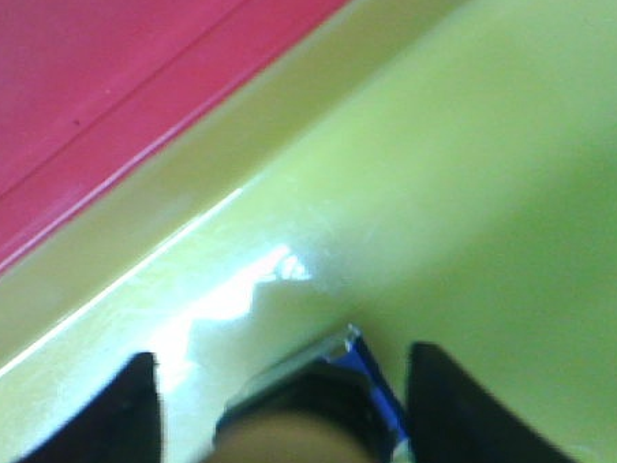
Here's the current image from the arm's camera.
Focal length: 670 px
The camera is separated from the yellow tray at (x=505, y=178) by 17 centimetres.
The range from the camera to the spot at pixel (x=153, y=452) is 11 centimetres.
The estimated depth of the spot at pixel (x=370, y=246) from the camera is 18 centimetres.
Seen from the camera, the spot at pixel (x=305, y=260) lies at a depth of 18 centimetres.
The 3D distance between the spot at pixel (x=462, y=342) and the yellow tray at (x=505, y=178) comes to 4 centimetres.
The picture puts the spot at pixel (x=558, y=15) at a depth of 17 centimetres.
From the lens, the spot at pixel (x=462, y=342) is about 18 centimetres away.
